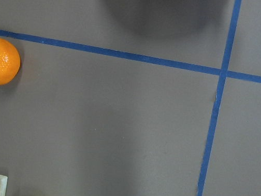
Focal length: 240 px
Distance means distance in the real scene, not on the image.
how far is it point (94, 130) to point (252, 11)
Roughly 30.5 centimeters.
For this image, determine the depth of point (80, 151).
Maybe 38.6 centimeters.
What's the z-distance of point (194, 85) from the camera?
36.9 centimeters from the camera.
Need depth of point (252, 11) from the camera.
Estimated at 35.8 centimeters.
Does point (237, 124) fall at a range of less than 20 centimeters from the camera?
No
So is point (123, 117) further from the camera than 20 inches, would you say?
No
